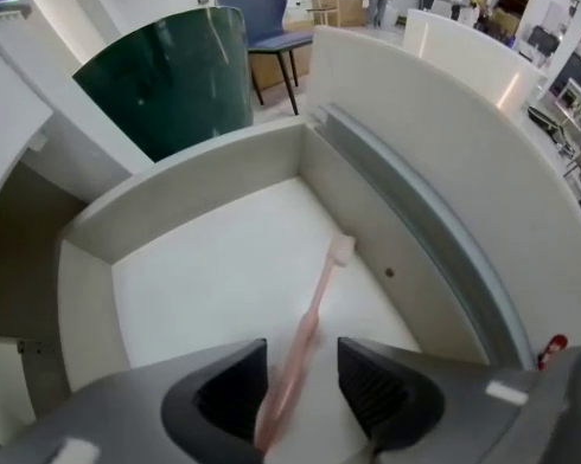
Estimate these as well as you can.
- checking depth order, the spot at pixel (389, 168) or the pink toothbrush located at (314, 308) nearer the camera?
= spot at pixel (389, 168)
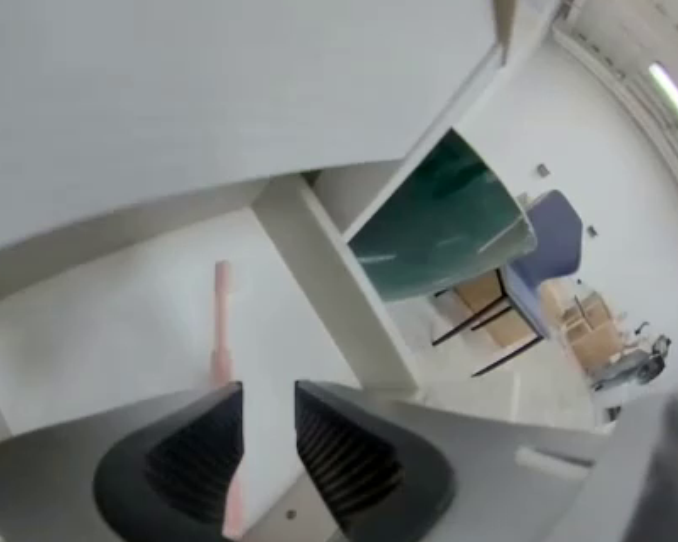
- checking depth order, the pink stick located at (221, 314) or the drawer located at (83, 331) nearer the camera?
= drawer
